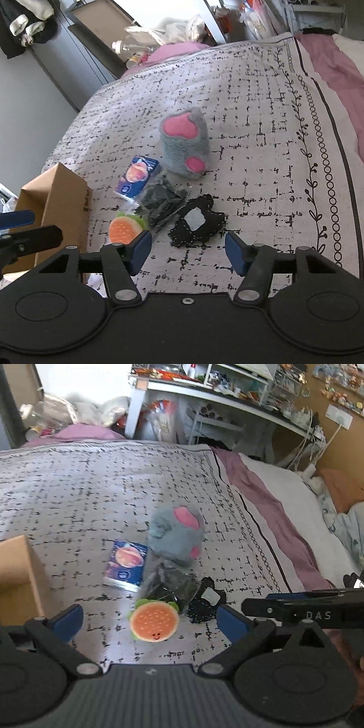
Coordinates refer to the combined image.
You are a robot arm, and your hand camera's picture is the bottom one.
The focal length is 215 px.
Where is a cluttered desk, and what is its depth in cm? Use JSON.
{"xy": [224, 389], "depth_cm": 63.9}
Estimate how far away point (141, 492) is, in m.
0.44
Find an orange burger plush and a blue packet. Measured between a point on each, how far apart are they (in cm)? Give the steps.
Orange burger plush: at (153, 625), depth: about 23.9 cm
Blue packet: at (127, 562), depth: about 30.2 cm
Offset across the image: about 7.9 cm
Depth offset = 30.2 - 23.9 = 6.3 cm
Straight-line distance = sqrt(offset across the image^2 + depth offset^2) = sqrt(7.9^2 + 6.3^2) = 10.1 cm
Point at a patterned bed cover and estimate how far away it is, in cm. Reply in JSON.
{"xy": [67, 493], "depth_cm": 43.3}
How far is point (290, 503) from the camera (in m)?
0.57
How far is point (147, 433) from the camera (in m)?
1.00
